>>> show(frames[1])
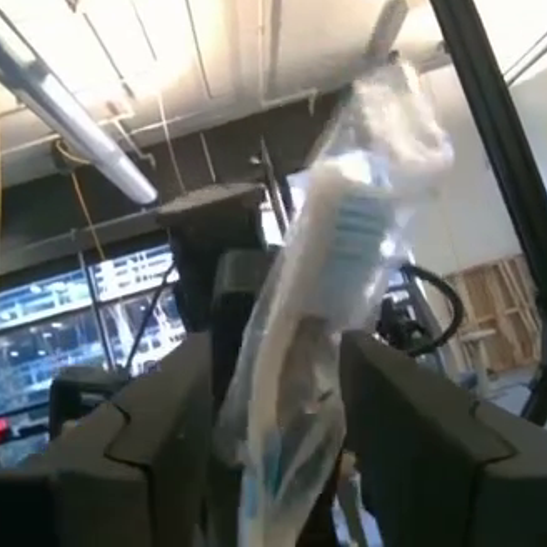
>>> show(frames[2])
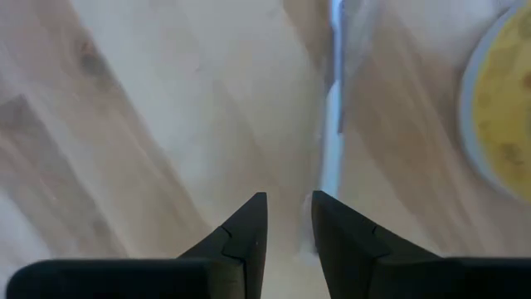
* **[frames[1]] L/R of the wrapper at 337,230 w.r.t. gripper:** Right
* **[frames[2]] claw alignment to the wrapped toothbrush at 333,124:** 2.2 centimeters to the right, 2.3 centimeters up
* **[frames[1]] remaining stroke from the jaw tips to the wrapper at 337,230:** 0.5 centimeters
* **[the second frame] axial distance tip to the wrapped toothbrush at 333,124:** 3.3 centimeters
